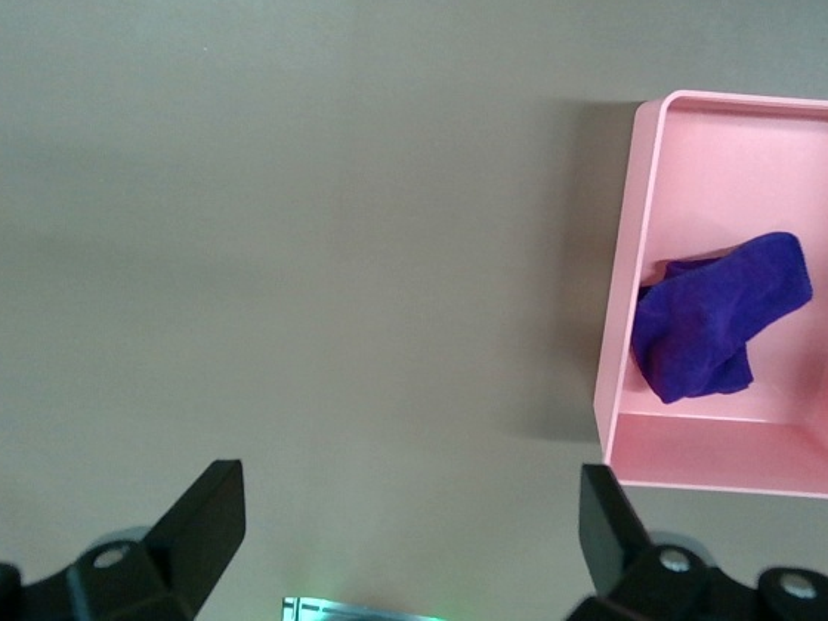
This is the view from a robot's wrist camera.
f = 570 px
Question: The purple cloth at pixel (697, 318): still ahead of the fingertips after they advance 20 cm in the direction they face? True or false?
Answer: true

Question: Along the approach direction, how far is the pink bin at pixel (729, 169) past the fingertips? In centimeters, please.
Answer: 34.6 cm

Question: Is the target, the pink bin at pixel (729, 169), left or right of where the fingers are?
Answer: right

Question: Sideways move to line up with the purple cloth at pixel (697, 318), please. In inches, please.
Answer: right: 8.9 in

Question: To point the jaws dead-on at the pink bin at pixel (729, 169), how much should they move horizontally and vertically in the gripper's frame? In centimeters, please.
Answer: right: 25.3 cm, then up: 10.7 cm

